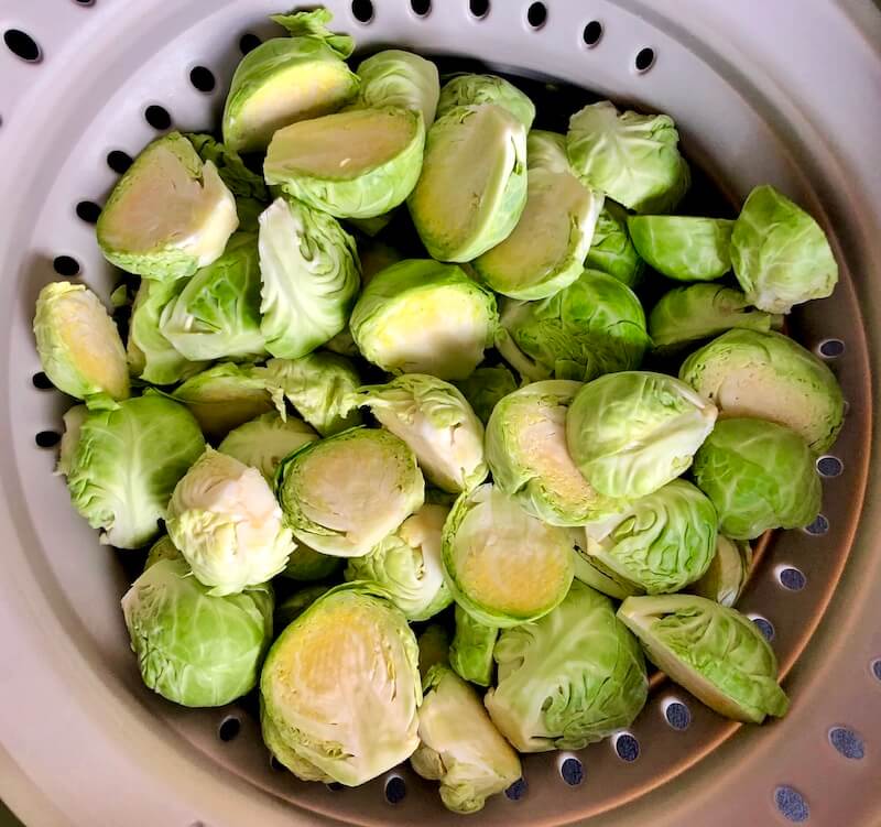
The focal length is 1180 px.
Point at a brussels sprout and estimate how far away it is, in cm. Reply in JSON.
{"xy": [341, 689], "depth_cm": 25.8}
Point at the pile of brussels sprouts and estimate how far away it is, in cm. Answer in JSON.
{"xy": [436, 417], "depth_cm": 25.5}
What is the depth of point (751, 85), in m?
0.255
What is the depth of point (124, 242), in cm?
25.7
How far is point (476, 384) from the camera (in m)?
0.285
